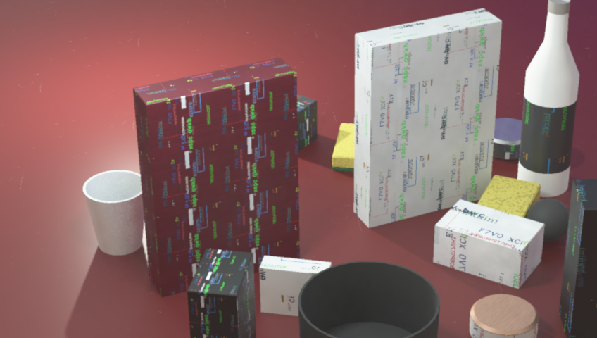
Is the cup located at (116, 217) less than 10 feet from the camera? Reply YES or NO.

YES

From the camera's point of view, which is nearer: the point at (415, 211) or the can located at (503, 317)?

can located at (503, 317)

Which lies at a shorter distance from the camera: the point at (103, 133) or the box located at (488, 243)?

box located at (488, 243)

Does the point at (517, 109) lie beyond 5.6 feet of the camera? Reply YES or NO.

YES

